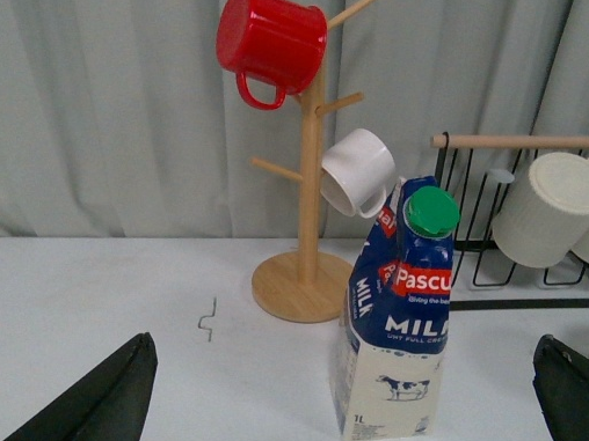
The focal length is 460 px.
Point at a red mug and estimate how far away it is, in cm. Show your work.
Pixel: (273, 37)
Edge pixels: (217, 35), (318, 68)
Size in the image = sqrt((318 - 217)**2 + (68 - 35)**2) = 106 px
True size ~ 8.6 cm
Distance from the camera = focal length * true size / size in the image = 460 * 8.6 / 106 = 37.3 cm
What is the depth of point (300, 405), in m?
0.40
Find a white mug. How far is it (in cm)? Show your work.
Pixel: (555, 199)
Edge pixels: (519, 178), (583, 232)
Size in the image = sqrt((583 - 519)**2 + (232 - 178)**2) = 84 px
True size ~ 7.5 cm
Distance from the camera = focal length * true size / size in the image = 460 * 7.5 / 84 = 41.1 cm
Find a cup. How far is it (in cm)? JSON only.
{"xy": [357, 167], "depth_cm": 46.3}
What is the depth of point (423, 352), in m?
0.30
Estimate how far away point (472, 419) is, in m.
0.39
